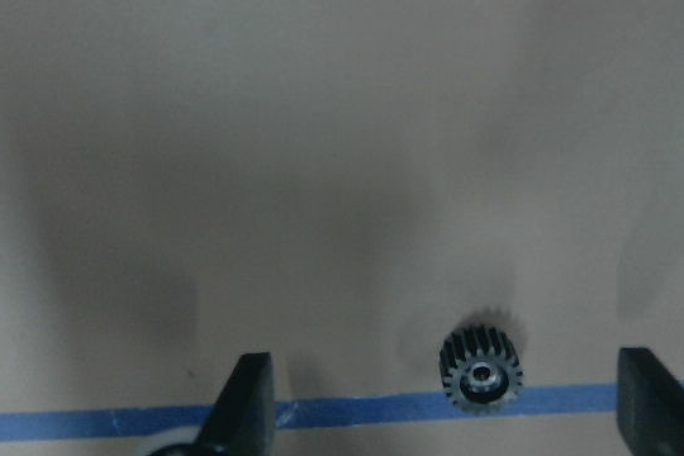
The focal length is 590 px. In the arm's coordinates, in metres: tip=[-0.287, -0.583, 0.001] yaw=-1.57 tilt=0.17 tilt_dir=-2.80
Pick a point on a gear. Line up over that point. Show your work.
Gear: pixel (481, 373)
Going straight down, the gripper lands at: (441, 364)
Gap right in the image ≈ 0.012 m
Gap up in the image ≈ -0.004 m
Image right, in the arm's axes = (cos(yaw), sin(yaw)) = (cos(-1.57), sin(-1.57)) = (0.001, -1.000)
Image up, in the arm's axes = (-sin(yaw), cos(yaw)) = (1.000, 0.001)
Move = gap right × image right + gap up × image up = 0.012 × (0.001, -1.000) + (-0.004) × (1.000, 0.001) = (-0.004, -0.012) m
Goal = tip + move = (-0.287, -0.583) + (-0.004, -0.012) = (-0.291, -0.595) m
Distance to move = √((-0.004)² + (-0.012)²) = 0.013 m
Lined up before moving (within 0.02 m)? 0.013 < 0.02, so yes
